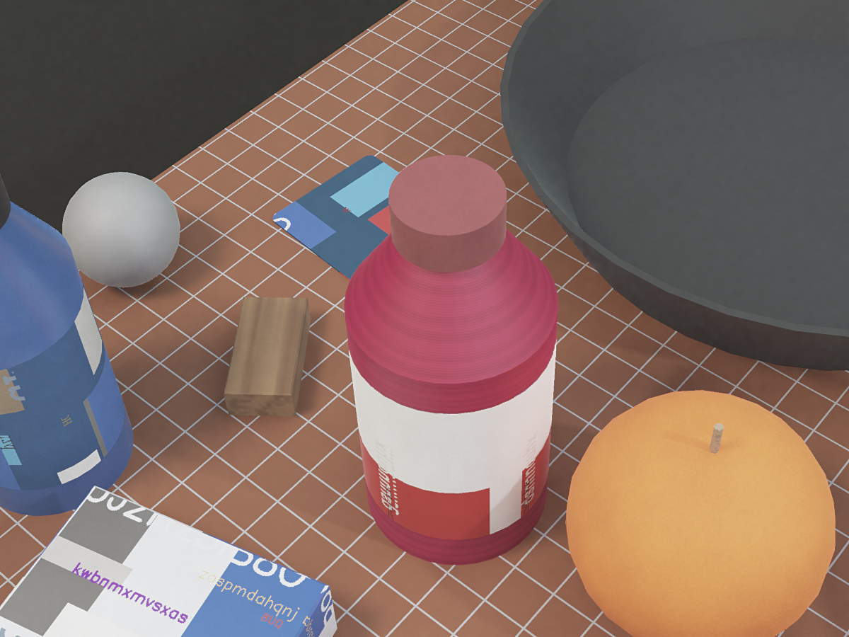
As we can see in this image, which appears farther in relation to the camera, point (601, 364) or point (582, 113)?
point (582, 113)

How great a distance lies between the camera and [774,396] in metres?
0.442

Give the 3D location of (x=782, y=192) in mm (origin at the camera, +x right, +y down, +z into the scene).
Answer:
(141, -50, 504)

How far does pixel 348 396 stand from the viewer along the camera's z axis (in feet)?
1.474

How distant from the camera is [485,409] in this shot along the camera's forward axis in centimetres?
34.5

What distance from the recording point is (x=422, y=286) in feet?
1.081

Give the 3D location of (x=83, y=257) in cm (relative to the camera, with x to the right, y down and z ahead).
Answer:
(-12.3, -2.2, 46.3)

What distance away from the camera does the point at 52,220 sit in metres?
0.795

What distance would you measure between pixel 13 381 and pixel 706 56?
0.337 m

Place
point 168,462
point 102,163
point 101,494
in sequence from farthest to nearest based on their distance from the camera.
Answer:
point 102,163
point 168,462
point 101,494

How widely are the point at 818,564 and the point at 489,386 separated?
10.1 cm

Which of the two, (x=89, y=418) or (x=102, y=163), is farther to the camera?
(x=102, y=163)

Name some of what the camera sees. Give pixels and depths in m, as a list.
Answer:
- ball (122, 229): 0.458 m

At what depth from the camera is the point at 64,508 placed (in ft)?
1.377

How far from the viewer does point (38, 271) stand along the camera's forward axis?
14.27 inches

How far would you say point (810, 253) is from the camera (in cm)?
48.2

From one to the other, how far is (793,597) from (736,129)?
0.244m

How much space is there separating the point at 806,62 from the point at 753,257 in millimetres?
125
